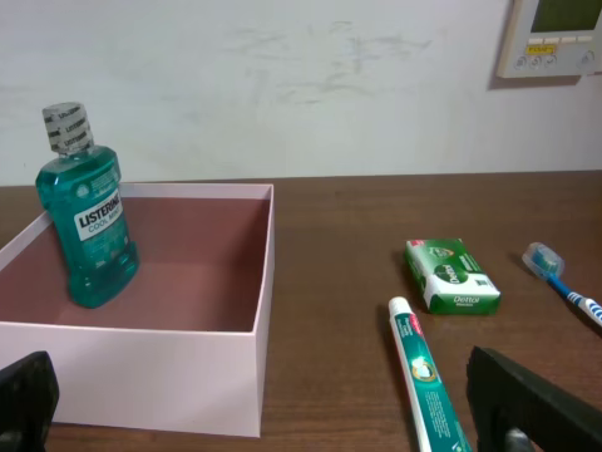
An arrow in the image starts at the green Listerine bottle at (80, 176) and ends at the green packet at (459, 290). Ignoring vertical movement, which way does it point, right or left?
Answer: right
If the green Listerine bottle at (80, 176) slid steadily leftward across the picture while the green packet at (459, 290) stayed put, would their side-to-side gap shrink at first?
Answer: no
